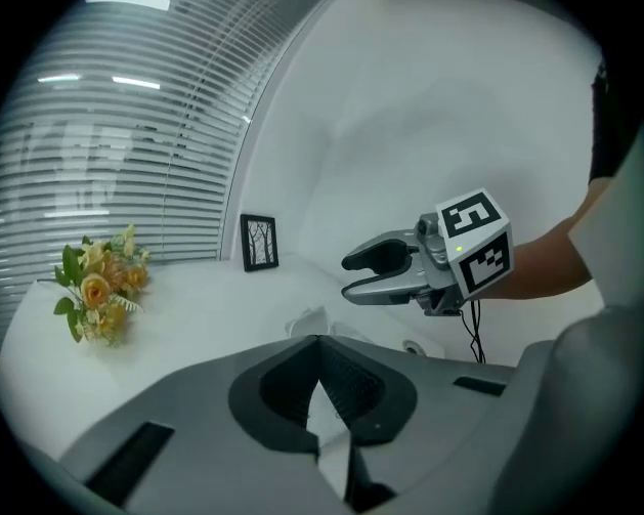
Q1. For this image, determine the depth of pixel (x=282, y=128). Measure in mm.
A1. About 378 mm.

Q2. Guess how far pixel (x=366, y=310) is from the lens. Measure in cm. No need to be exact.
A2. Roughly 45 cm from the viewpoint.

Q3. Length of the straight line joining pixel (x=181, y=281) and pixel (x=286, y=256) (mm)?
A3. Close to 396 mm.

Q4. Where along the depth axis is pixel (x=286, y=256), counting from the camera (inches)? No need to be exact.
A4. It's roughly 25 in from the lens.

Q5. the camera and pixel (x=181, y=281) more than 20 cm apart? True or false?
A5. true

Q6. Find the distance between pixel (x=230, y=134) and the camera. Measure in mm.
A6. Roughly 309 mm.

